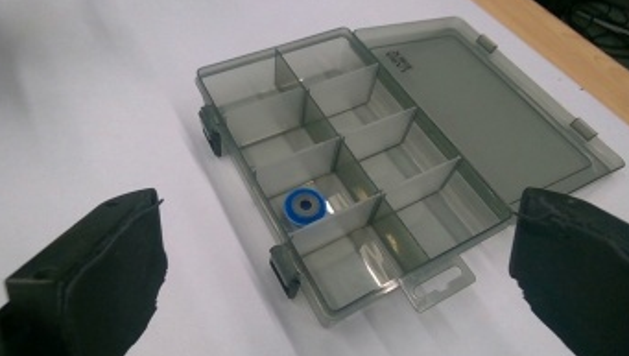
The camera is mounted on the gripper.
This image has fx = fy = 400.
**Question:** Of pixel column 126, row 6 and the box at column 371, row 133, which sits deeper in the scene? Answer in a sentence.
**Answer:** Of pixel column 126, row 6 and the box at column 371, row 133, the one sitting further away is pixel column 126, row 6.

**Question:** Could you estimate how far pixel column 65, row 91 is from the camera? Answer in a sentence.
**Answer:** Looking through the camera, pixel column 65, row 91 is about 12.5 inches away.

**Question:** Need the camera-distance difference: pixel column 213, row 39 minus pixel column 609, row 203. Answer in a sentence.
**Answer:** Compared with pixel column 609, row 203, pixel column 213, row 39 is farther from the lens by 2.4 inches.

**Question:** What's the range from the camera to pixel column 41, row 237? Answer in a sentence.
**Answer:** The estimated depth of pixel column 41, row 237 from the camera is 9.8 inches.

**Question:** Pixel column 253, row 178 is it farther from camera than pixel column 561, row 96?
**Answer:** no

